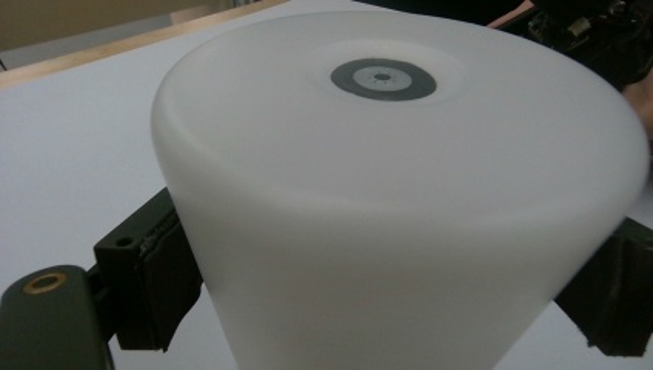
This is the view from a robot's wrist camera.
How much farther away does the spot at pixel (555, 309) sit than the spot at pixel (216, 50) (inches)? 3.5 inches
Which lies at the greater depth: the spot at pixel (8, 264) or the spot at pixel (102, 159)? the spot at pixel (102, 159)
Which sits in front relative to the camera, the spot at pixel (34, 158) or the spot at pixel (37, 67)? the spot at pixel (34, 158)
From this vantage point, how far off is the spot at pixel (63, 182) (inches)? 8.3 inches
If you measured straight from the spot at pixel (63, 182) to the spot at pixel (102, 159) with a ruler, what would you get (inches)? 1.1 inches
What distance is there between the spot at pixel (555, 309) and the spot at pixel (34, 158) (inches)? 12.9 inches
What is the direct line distance between the spot at pixel (37, 67) and the spot at pixel (216, 50) (inches)? 17.2 inches
